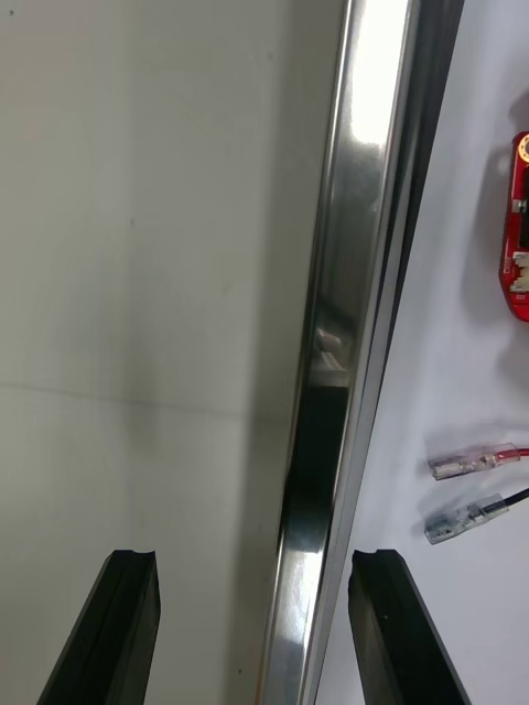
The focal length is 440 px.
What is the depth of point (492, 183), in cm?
9.7
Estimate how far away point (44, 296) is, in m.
0.115
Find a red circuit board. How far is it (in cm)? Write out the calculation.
Pixel: (509, 270)
Opposite edges: (514, 139), (514, 313)
Size in pixels = 313 - 139 = 174 px
Actual size ~ 3.7 cm
Distance from the camera = focal length * actual size / size in pixels = 440 * 3.7 / 174 = 9.4 cm
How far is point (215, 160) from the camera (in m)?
0.102
